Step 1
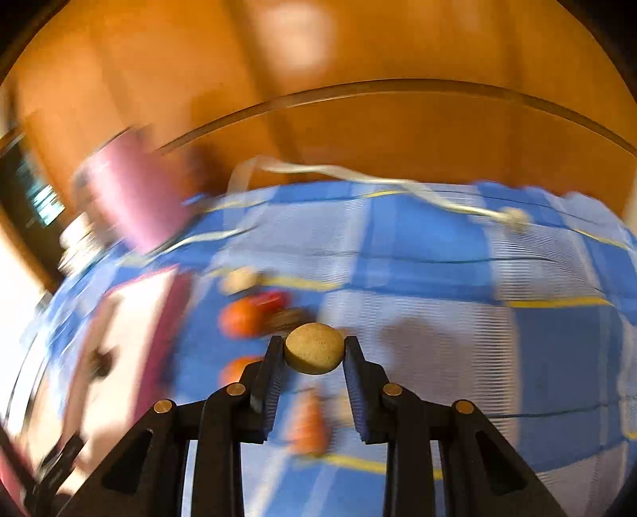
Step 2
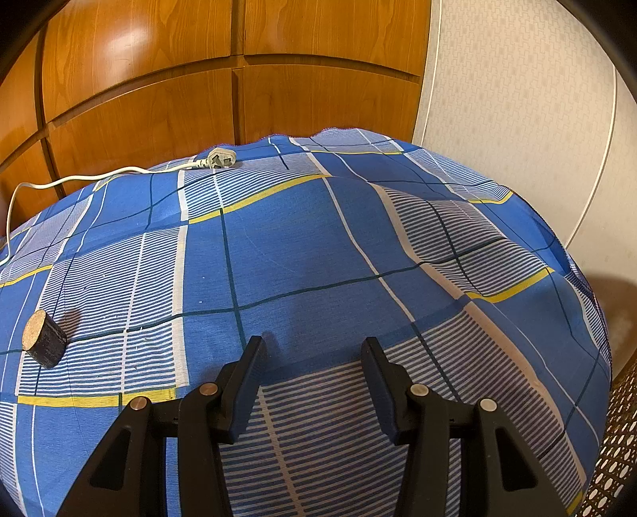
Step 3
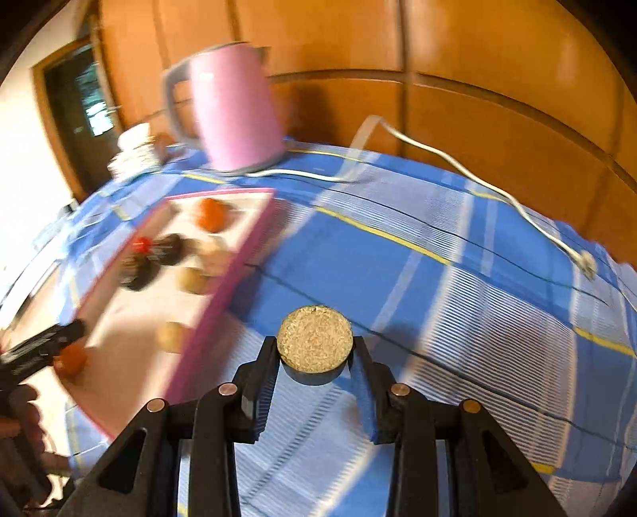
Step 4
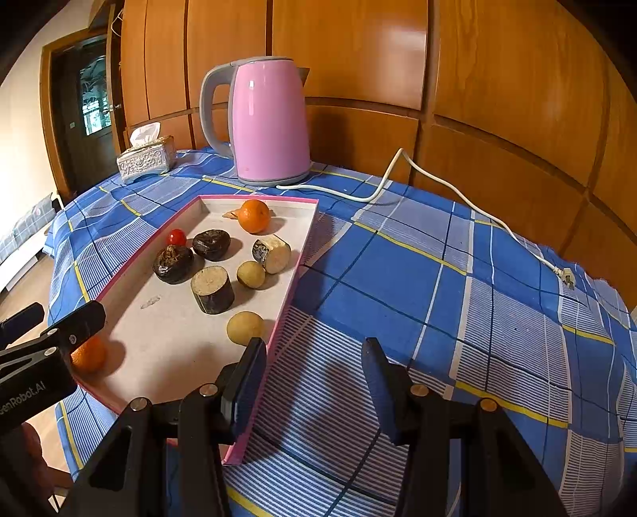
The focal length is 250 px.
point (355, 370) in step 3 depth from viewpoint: 10 cm.
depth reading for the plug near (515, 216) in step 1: 22 cm.
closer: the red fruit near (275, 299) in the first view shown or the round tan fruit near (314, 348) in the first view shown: The round tan fruit.
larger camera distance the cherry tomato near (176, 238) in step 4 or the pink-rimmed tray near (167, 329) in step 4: The cherry tomato.
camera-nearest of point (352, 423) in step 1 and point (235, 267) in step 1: Point (352, 423) in step 1.
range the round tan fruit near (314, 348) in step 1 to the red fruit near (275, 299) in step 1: 12 cm.
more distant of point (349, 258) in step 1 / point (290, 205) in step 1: Point (290, 205) in step 1.
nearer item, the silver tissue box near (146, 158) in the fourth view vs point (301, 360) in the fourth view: Point (301, 360) in the fourth view.
